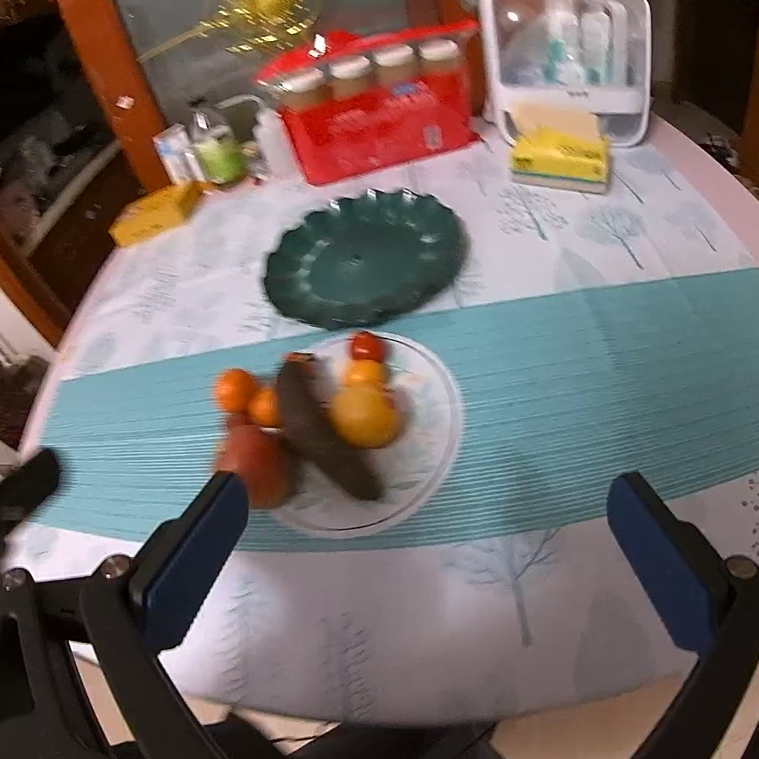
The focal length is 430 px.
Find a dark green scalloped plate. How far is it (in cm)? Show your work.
Pixel: (366, 259)
Edge pixels: (264, 289), (462, 230)
Apparent size = √((462 − 264)² + (289 − 230)²) = 207 px
Actual size ≈ 23.7 cm
Depth = focal length × actual size / apparent size = 430 × 23.7 / 207 = 49.2 cm
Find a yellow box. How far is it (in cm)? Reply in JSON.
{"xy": [166, 209], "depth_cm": 64.6}
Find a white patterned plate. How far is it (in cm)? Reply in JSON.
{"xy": [417, 460], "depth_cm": 33.5}
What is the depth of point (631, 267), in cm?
42.9
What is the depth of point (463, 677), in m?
0.225
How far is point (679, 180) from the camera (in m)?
0.524
